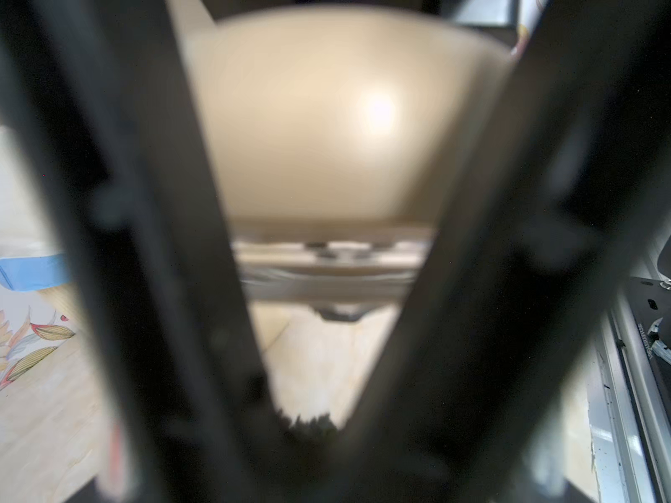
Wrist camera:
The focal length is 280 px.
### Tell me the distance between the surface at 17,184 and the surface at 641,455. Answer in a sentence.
A straight line from the surface at 17,184 to the surface at 641,455 would be 50.3 cm long.

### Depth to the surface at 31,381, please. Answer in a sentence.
From the lens, the surface at 31,381 is about 41.9 cm away.

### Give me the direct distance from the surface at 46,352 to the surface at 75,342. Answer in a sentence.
The segment joining the surface at 46,352 and the surface at 75,342 has a length of 4.2 cm.

